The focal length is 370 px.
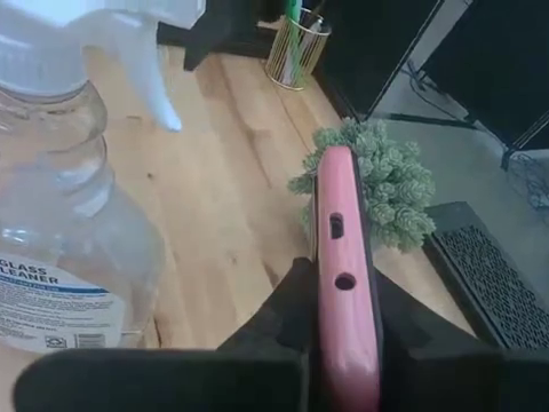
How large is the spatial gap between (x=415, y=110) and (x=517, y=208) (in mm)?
833

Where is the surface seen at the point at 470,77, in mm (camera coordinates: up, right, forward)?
(862, 1315, 2421)

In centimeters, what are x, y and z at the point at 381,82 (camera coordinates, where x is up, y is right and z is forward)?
(61.8, 53.9, 184.4)

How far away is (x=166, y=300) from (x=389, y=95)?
2282 mm

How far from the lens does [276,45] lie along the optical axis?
600 millimetres

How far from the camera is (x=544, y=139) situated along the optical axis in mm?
2387

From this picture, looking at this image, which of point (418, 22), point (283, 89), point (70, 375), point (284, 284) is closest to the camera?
point (70, 375)

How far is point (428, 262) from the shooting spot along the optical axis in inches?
18.42

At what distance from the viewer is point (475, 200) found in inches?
74.91

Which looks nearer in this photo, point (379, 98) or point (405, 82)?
point (379, 98)

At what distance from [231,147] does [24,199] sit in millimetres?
326

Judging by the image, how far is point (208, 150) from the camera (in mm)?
463

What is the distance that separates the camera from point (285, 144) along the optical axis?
521mm

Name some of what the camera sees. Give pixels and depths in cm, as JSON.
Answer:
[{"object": "pink phone", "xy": [342, 280], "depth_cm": 6.7}]

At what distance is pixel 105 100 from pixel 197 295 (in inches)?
10.83

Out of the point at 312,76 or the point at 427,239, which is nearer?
the point at 427,239

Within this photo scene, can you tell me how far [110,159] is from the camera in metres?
0.403

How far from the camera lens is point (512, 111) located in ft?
7.477
